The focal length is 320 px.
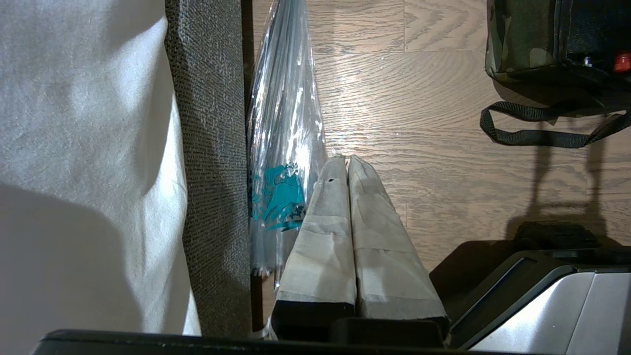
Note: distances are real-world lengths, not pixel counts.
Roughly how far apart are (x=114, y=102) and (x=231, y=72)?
0.235 meters

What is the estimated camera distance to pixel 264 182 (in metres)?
0.490

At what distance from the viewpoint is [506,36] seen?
1.603 ft

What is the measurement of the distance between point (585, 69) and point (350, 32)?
0.343 m

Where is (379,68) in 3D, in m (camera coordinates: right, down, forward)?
(0.115, -0.195, 0.560)

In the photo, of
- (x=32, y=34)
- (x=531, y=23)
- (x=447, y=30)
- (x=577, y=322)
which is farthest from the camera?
(x=447, y=30)

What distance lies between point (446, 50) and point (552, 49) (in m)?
0.177

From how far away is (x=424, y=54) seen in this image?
0.553 meters

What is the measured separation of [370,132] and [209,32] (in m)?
0.323

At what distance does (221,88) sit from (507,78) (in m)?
0.441

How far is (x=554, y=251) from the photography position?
1.231 ft

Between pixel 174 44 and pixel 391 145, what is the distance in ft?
1.300

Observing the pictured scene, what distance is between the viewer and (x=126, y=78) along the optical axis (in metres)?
0.189

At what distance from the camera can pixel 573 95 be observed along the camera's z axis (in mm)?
459

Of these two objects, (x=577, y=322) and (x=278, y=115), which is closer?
(x=577, y=322)

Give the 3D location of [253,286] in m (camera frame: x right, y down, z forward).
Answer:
(-0.105, 0.184, 0.555)

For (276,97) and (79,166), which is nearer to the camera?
(79,166)

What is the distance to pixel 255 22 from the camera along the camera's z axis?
0.575 m

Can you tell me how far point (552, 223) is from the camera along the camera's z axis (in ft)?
1.745

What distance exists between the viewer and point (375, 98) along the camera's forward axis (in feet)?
1.845

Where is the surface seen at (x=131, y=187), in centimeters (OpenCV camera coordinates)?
(-11.1, 0.4, 19.4)

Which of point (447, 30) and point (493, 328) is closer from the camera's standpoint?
point (493, 328)

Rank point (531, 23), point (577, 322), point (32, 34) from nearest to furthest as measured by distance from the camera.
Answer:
point (32, 34) → point (577, 322) → point (531, 23)
